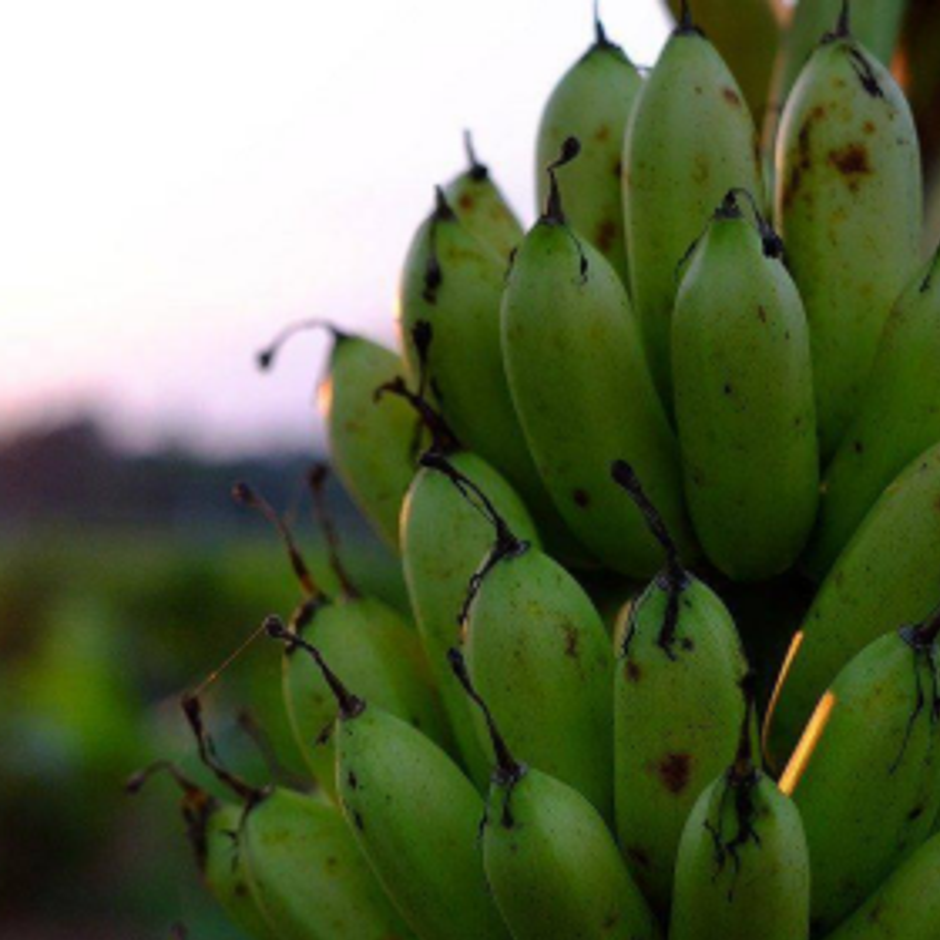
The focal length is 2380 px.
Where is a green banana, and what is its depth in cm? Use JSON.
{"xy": [589, 387], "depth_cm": 61.9}
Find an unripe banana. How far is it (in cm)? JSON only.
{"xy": [673, 713], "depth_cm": 57.5}
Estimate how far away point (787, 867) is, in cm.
55.5
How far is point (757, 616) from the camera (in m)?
0.66
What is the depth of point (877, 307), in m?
0.64
